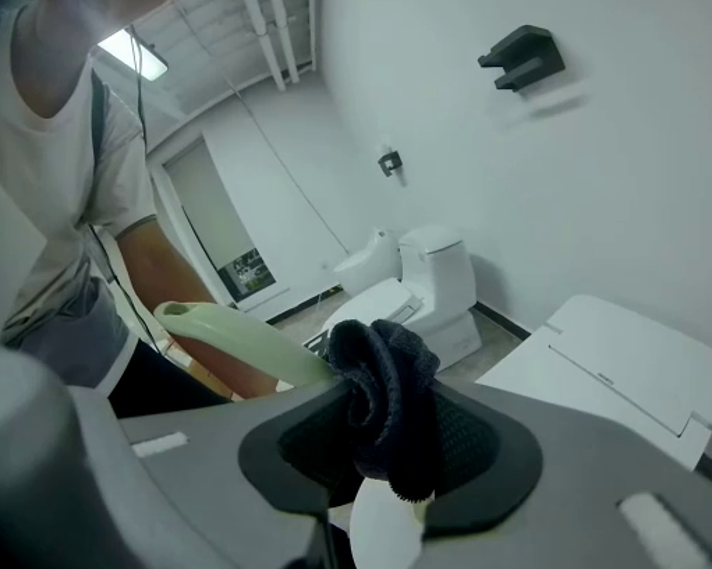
Depth-wise, of the soft dark knitted cloth near (383, 388) and the surface at (486, 276), the nearer is the soft dark knitted cloth near (383, 388).
Of the surface at (577, 239) and the surface at (297, 202), the camera is closer to the surface at (577, 239).
Going straight from the soft dark knitted cloth near (383, 388) to the surface at (293, 152) covers 273 cm.
The distance from the camera to the surface at (321, 296) comes out to 279 cm.
From the lens, the surface at (293, 152) is about 219 cm away.
The surface at (321, 296) lies at a distance from the surface at (264, 297) of about 79 cm.
Measured in 3D, the distance from the surface at (486, 276) to the surface at (577, 239) is 57 cm.
The scene depth at the surface at (264, 297) is 281 cm.
